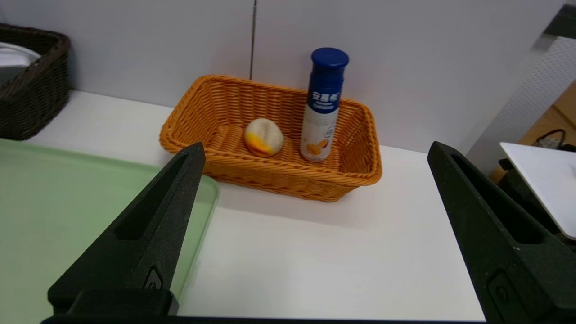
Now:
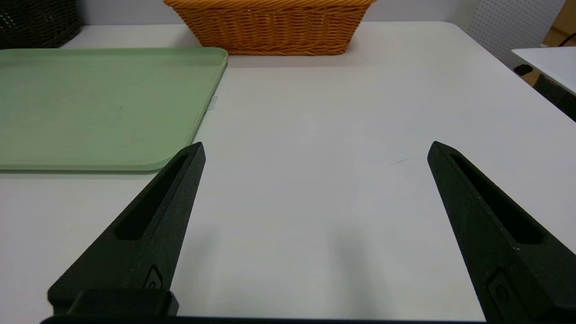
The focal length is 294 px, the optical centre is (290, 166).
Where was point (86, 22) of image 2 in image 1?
[76, 88]
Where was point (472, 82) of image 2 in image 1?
[454, 273]
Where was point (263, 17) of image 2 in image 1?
[263, 172]
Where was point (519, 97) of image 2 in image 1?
hidden
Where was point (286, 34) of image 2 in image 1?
[283, 184]
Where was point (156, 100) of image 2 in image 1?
hidden
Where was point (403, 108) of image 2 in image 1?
[384, 313]
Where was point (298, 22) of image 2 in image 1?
[297, 180]
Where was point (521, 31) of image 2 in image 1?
[510, 118]
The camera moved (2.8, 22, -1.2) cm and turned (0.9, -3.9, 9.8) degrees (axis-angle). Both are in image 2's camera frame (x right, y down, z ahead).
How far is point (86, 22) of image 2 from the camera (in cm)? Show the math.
In image 1: (76, 88)
Lens distortion: small
Without the rotation = (76, 88) rotated by (-0.9, 3.9, -9.8) degrees = (97, 130)
Disparity in y = 130 - 22 = 108 px
Pixels from centre = 130 - 166 = -36 px
Depth = (focal length * move down - pixels from centre * move ahead) / disparity = (294 * 22 - (-36) * (-1.2)) / 108 = (6468 - 43.2) / 108 = 6424.8 / 108 = 59.5 cm
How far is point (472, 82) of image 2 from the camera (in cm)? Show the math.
In image 1: (454, 273)
Lens distortion: small
Without the rotation = (454, 273) rotated by (-0.9, 3.9, -9.8) degrees = (500, 250)
Disparity in y = 250 - 82 = 168 px
Pixels from centre = 250 - 166 = 84 px
Depth = (focal length * move down - pixels from centre * move ahead) / disparity = (294 * 22 - 84 * (-1.2)) / 168 = (6468 - (-100.8)) / 168 = 6568.8 / 168 = 39.1 cm
